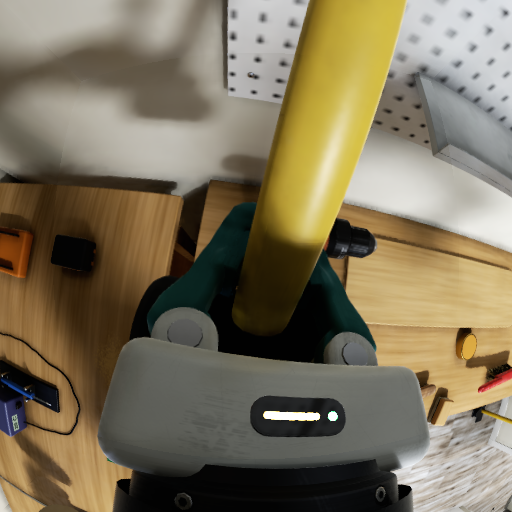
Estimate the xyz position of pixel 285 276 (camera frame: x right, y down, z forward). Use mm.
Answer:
(9, 6, 78)

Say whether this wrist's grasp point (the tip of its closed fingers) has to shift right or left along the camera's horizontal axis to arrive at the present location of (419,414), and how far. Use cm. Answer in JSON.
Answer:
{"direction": "right", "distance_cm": 3.2}

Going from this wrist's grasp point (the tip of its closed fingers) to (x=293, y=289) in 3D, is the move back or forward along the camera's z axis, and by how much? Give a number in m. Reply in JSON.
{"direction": "back", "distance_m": 0.040}

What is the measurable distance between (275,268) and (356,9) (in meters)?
0.072

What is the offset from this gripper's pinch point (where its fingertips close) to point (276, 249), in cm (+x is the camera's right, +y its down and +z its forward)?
(-0.1, 1.2, -4.9)

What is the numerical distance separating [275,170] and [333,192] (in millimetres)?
16

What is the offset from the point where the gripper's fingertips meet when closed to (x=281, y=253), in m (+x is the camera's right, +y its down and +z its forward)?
(0.001, 0.014, -0.049)

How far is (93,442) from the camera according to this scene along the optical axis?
17.46 inches

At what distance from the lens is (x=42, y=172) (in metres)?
0.567

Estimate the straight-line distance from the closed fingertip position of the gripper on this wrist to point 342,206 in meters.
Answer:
0.505

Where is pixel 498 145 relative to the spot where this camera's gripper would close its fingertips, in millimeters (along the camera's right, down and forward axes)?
(245, -100, 44)

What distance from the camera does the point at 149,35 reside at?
0.187m

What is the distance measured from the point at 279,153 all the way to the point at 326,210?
0.063 ft

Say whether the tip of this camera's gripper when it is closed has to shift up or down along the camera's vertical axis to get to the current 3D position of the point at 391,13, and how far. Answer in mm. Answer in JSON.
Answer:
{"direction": "up", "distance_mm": 40}

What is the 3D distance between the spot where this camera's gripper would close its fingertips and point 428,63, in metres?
0.224

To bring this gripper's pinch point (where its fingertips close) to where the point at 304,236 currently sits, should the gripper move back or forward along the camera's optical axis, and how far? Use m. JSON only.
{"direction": "back", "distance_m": 0.052}

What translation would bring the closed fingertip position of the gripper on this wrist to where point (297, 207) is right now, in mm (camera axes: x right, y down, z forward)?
(4, 2, -58)

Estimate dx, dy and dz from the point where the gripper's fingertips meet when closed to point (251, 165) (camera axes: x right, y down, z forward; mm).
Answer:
(-15, -160, 355)

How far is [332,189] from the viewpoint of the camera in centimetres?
6.1

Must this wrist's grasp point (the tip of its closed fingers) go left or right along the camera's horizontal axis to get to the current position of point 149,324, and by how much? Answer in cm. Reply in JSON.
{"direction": "left", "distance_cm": 3.7}
